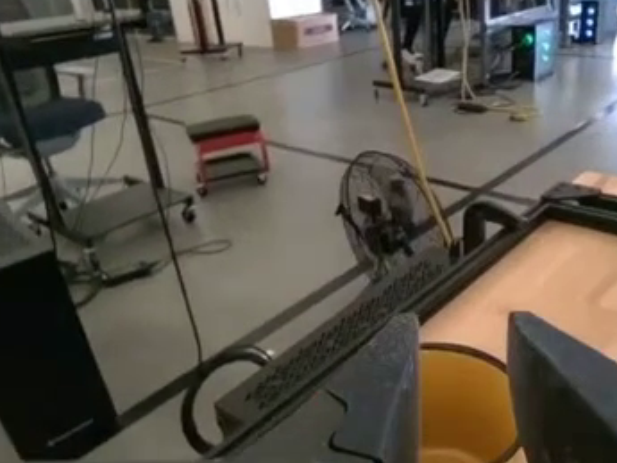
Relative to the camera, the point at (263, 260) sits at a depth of 2.62 m.
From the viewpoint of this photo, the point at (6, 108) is 2.88 m away.
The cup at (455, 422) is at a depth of 0.39 m.
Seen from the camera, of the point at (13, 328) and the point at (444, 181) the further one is the point at (444, 181).
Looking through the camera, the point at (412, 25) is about 5.24 m away.
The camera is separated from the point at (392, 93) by 4.90 m.
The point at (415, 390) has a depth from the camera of 0.09 m.
